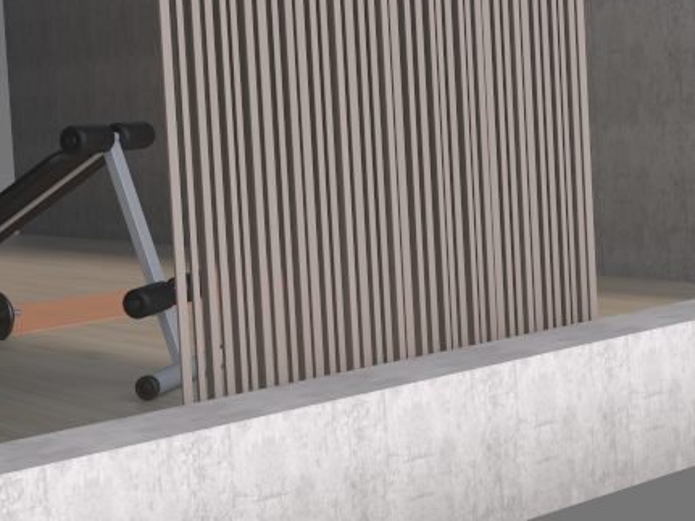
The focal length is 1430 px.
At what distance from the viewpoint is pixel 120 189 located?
4.03m

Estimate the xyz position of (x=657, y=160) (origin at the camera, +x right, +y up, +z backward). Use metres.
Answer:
(1.22, 0.39, -5.66)

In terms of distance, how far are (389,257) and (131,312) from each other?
1.23 meters

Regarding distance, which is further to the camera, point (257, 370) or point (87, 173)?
point (87, 173)

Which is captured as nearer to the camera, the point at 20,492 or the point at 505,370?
the point at 20,492

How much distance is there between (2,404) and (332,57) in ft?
5.57

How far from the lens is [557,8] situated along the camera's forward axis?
3.10 metres

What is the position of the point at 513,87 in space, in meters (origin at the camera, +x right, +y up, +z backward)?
(0.35, 0.37, -3.03)

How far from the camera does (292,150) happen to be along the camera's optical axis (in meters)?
2.64

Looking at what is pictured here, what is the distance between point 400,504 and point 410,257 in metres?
0.55

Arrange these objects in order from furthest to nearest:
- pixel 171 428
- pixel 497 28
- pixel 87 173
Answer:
pixel 87 173
pixel 497 28
pixel 171 428

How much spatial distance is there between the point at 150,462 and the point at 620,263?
3.91 meters

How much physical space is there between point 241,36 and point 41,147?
714 cm

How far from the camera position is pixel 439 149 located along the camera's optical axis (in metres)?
2.87

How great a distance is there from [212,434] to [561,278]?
1.12m

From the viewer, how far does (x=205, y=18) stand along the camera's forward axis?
2.50 metres

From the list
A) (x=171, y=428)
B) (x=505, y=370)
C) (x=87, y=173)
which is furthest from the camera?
(x=87, y=173)

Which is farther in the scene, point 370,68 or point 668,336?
point 668,336

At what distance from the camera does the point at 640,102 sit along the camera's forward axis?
5.68m

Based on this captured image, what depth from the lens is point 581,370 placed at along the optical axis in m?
2.86

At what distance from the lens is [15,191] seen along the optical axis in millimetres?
3981

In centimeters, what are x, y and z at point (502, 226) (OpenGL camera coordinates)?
(32, 7, -302)

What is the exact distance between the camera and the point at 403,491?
257cm
